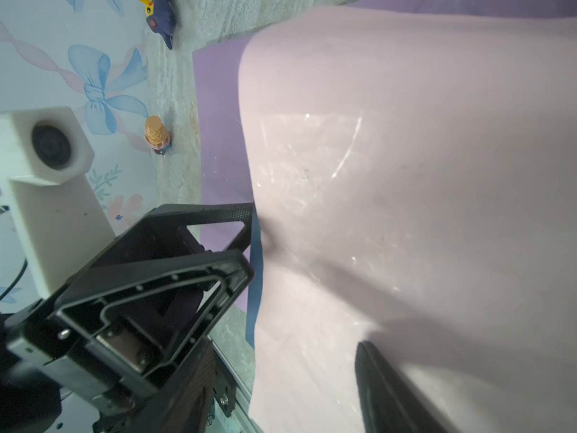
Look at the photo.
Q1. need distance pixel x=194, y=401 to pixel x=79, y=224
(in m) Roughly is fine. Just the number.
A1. 0.11

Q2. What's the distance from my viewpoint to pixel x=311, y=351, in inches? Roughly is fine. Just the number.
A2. 5

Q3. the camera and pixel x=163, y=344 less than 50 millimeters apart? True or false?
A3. False

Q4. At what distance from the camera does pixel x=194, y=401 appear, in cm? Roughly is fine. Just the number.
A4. 8

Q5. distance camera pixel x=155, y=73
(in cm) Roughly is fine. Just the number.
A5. 45

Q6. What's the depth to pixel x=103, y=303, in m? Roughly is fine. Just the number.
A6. 0.11

